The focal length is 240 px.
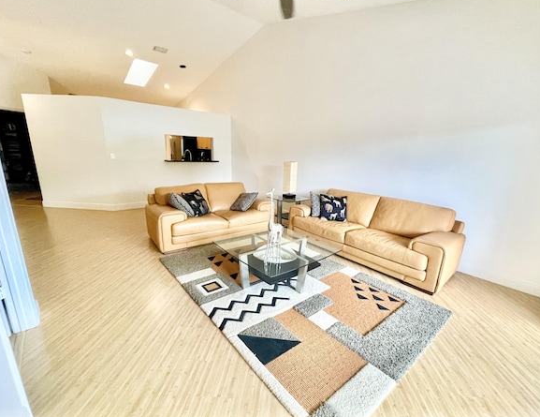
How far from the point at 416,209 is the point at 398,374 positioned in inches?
79.3

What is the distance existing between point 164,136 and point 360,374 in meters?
5.77

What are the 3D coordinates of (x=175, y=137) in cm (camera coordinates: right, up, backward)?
(-233, 174, -606)

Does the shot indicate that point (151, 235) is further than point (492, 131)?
Yes

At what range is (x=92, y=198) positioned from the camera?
5223 mm

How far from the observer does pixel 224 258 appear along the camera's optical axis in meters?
2.98

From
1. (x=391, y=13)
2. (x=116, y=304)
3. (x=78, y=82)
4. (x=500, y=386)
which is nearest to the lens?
(x=500, y=386)

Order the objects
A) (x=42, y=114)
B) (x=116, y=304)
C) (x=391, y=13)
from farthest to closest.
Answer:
(x=42, y=114) → (x=391, y=13) → (x=116, y=304)

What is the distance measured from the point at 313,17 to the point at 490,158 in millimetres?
3256

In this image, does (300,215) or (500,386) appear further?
(300,215)

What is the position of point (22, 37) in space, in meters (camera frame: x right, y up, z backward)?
(-4.55, 3.14, -4.65)

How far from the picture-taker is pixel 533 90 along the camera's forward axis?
2213 mm

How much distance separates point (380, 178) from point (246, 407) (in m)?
3.13

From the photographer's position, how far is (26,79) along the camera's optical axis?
590 centimetres

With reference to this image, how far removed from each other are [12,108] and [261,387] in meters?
8.04

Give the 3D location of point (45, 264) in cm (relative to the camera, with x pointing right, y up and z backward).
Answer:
(-252, -64, -273)

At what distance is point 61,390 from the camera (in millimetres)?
1310

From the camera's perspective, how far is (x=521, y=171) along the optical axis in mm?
2326

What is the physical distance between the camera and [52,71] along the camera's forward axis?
6055 mm

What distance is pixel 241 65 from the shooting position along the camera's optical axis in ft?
17.7

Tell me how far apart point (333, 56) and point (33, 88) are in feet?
23.4

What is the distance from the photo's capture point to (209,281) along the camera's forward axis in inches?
95.6
